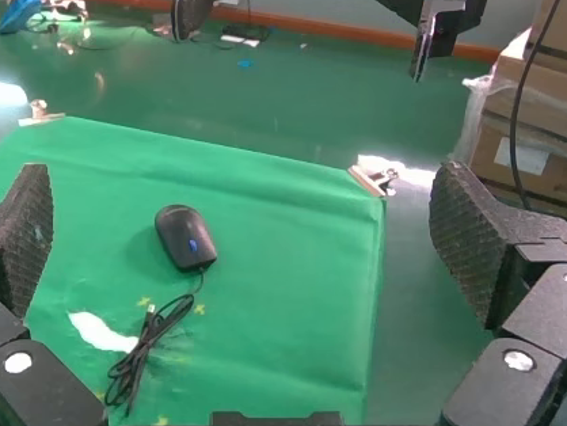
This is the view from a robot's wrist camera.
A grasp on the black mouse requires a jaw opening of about 0.060 meters.
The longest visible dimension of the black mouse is 0.091 meters.
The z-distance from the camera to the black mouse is 0.717 meters.
